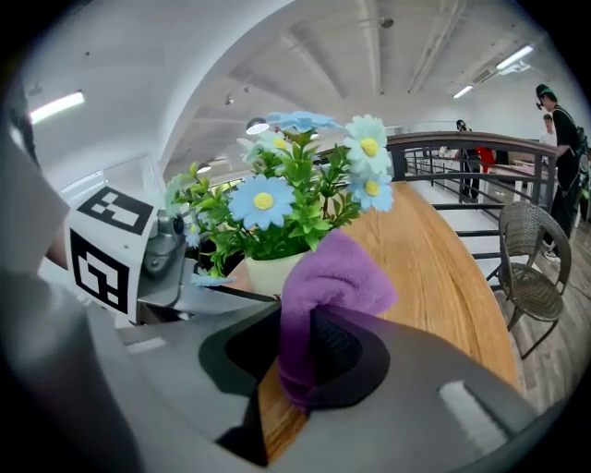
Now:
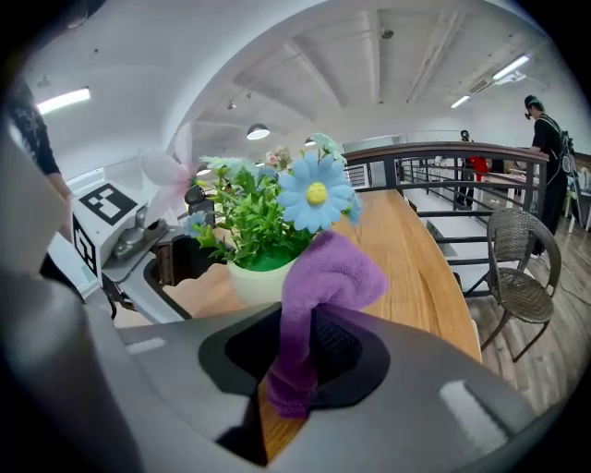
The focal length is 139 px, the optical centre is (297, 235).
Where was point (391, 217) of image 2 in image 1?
[408, 211]
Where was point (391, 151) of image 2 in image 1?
[397, 141]
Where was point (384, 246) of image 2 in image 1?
[407, 245]
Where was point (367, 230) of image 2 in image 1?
[384, 226]
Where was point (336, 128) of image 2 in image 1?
[337, 120]
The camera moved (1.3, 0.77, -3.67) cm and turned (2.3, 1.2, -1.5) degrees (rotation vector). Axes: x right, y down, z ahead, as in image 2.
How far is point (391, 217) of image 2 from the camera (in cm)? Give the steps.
Same point in image 1: (408, 211)
Lens distortion: too large to triangulate
Depth by eye ≈ 32.1 cm
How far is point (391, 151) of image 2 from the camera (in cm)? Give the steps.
Same point in image 1: (397, 141)
Lens distortion: too large to triangulate
Depth by eye ≈ 55.5 cm
